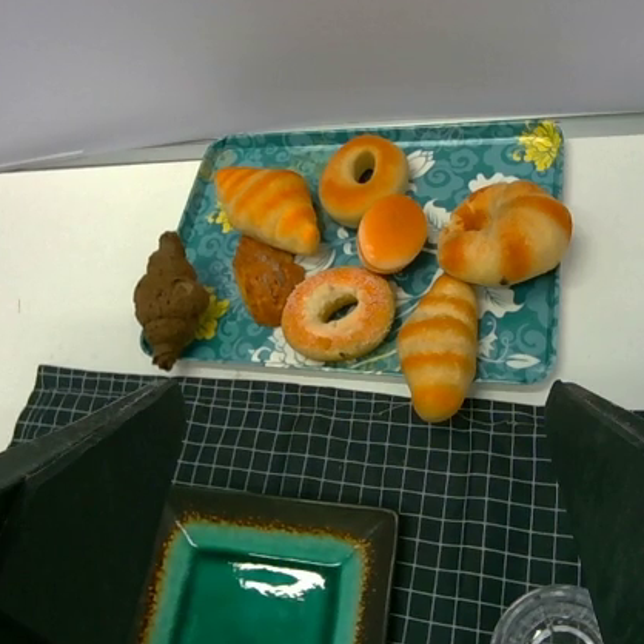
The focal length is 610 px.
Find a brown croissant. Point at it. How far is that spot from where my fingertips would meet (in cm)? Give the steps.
Where the fingertips would meet: pixel (359, 393), depth ≈ 14.9 cm
Brown croissant: pixel (171, 298), depth ≈ 53.3 cm
Forward = object depth - fingertip depth = 53.3 - 14.9 = 38.4 cm
Right of the fingertips ≈ -16.5 cm
Down from the fingertips ≈ -3.0 cm
Distance = √(forward² + right² + down²) = √(38.4² + (-16.5)² + (-3.0)²) = 41.9 cm
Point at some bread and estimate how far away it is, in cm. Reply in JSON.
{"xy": [504, 233], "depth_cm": 46.7}
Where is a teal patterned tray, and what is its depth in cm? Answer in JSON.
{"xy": [523, 325], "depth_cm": 49.3}
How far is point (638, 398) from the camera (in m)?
0.45
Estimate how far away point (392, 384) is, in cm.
50.4
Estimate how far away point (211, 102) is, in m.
0.65
